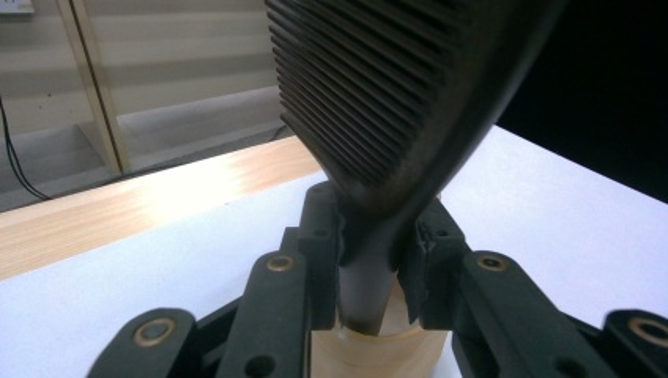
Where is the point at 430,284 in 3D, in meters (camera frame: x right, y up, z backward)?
(0.022, -0.022, -0.078)

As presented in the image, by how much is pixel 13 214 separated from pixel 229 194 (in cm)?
16.9

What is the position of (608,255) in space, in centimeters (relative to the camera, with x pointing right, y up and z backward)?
(23.9, -5.8, -29.6)

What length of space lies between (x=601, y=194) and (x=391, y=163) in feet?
1.37

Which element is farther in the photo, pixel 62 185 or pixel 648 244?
pixel 62 185

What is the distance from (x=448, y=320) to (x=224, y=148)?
1631 mm

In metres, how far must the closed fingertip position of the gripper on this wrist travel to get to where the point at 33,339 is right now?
0.20

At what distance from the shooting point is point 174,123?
1436mm

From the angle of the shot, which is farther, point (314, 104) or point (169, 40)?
point (169, 40)

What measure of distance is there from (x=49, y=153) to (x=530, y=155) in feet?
5.06

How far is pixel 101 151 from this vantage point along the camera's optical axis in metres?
1.30

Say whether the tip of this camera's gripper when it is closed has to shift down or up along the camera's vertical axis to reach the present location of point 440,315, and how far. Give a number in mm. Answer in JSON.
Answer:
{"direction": "down", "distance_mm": 23}

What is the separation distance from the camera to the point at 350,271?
0.325ft

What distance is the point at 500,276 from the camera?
68mm

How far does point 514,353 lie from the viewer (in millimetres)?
50

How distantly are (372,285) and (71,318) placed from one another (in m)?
0.19

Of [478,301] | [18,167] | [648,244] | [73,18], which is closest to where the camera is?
[478,301]

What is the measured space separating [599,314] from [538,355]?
26.2 centimetres

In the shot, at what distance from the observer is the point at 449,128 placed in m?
0.06

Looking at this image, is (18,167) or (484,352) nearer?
(484,352)

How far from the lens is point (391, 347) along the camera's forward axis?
11.1 centimetres

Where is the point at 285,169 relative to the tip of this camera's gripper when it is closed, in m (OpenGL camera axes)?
(-0.062, 0.029, -0.258)

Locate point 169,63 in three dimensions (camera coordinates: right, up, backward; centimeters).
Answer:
(-59.7, 45.4, -122.9)

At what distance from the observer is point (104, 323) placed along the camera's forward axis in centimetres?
19.3

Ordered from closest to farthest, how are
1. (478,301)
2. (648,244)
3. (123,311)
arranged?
(478,301) → (123,311) → (648,244)

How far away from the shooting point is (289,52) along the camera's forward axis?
8.4 centimetres

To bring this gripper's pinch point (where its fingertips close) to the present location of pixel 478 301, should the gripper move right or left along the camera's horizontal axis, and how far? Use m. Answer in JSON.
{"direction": "right", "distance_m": 0.018}
